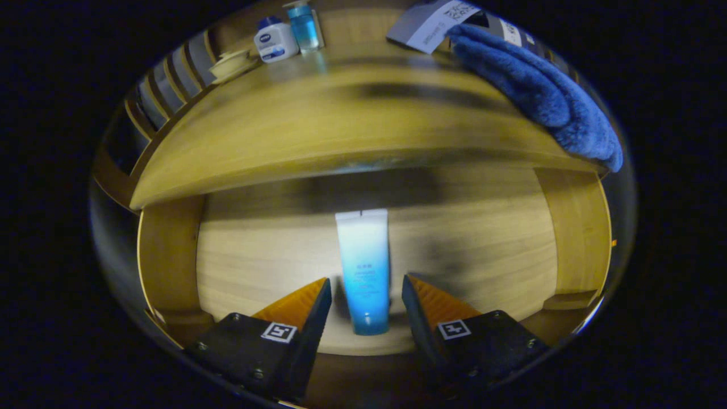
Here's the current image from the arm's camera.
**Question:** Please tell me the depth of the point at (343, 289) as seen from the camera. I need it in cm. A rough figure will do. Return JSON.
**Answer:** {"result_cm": 16}

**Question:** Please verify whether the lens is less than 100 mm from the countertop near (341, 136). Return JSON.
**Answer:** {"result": true}

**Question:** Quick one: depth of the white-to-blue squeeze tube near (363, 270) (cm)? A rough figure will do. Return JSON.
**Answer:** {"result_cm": 14}

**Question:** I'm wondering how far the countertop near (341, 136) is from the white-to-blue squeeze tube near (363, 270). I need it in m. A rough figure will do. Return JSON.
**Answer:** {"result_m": 0.11}

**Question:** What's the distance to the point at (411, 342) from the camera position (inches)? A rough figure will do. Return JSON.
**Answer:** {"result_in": 5}

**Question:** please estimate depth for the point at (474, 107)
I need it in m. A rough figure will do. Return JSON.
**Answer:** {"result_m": 0.08}

